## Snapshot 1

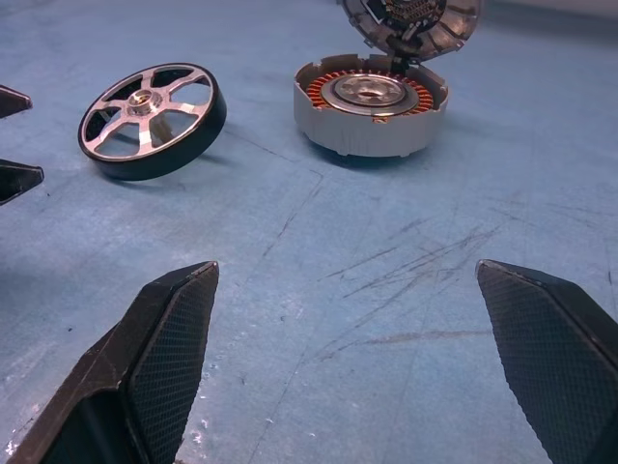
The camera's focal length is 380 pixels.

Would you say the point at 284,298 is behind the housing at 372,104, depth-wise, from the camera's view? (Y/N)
N.
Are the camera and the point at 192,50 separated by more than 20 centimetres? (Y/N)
Y.
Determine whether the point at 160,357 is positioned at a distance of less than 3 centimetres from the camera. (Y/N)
N.
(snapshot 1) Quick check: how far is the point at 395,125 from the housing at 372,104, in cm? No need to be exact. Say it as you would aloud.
Three centimetres.
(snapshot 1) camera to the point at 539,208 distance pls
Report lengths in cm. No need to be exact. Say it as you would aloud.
Twenty-one centimetres.
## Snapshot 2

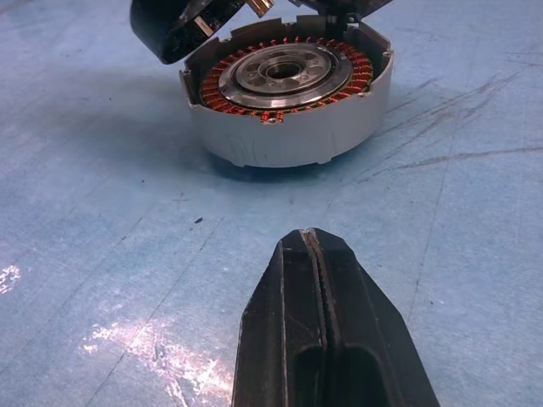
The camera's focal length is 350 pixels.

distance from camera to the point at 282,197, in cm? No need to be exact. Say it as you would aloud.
Fourteen centimetres.
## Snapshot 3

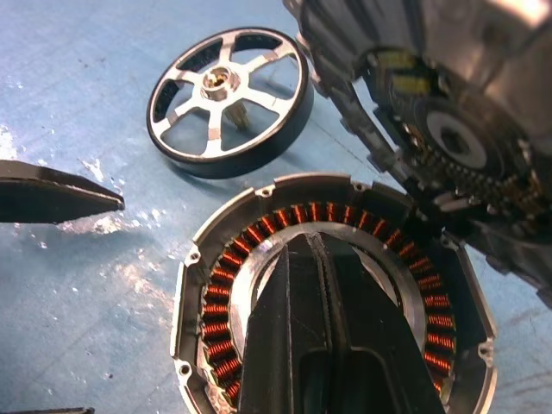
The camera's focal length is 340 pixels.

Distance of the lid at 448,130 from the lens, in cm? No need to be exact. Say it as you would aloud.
Seven centimetres.
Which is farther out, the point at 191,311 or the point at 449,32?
The point at 191,311.
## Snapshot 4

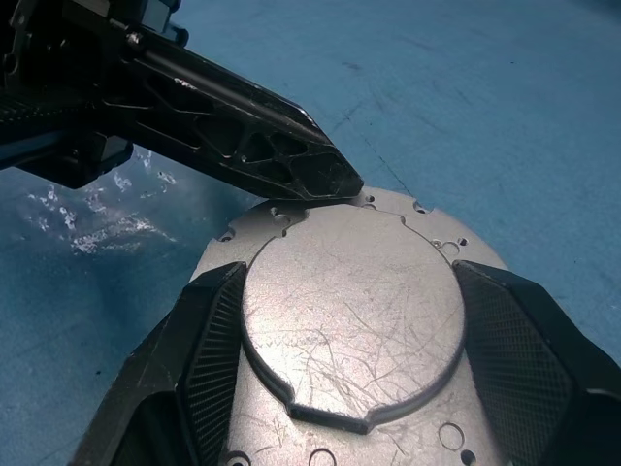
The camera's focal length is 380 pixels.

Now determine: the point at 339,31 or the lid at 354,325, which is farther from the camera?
The point at 339,31.
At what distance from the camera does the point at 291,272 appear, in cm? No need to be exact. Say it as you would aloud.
Ten centimetres.
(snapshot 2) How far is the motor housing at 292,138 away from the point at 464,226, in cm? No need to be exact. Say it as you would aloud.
Seven centimetres.
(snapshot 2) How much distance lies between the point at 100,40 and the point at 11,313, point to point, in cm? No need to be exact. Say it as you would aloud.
Twenty-six centimetres.
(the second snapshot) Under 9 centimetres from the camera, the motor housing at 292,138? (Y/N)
N.
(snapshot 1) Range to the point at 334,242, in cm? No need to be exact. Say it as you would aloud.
Eighteen centimetres.
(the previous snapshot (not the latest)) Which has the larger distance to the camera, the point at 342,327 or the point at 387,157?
The point at 387,157.
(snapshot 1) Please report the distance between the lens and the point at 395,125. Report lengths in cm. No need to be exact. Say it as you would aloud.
Twenty-one centimetres.
